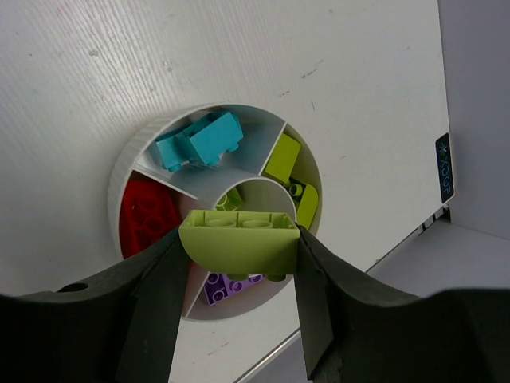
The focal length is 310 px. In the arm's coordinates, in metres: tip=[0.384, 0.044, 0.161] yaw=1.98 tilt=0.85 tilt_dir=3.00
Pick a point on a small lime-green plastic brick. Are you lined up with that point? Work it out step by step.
Small lime-green plastic brick: pixel (229, 242)
Spot straight below the gripper: (242, 230)
Error right in the image ≈ -0.016 m
Error up in the image ≈ 0.003 m
Image right, in the arm's axes = (cos(yaw), sin(yaw)) = (cos(1.98), sin(1.98)) = (-0.398, 0.917)
Image up, in the arm's axes = (-sin(yaw), cos(yaw)) = (-0.917, -0.398)
Move = error right · image right + error up · image up = -0.016 · (-0.398, 0.917) + 0.003 · (-0.917, -0.398) = (0.004, -0.016) m
Target = tip + move = (0.384, 0.044) + (0.004, -0.016) = (0.388, 0.028) m
Length of the move = √(0.004² + (-0.016)²) = 0.016 m
Lined up (within 0.02 m)? 0.016 < 0.02, so yes
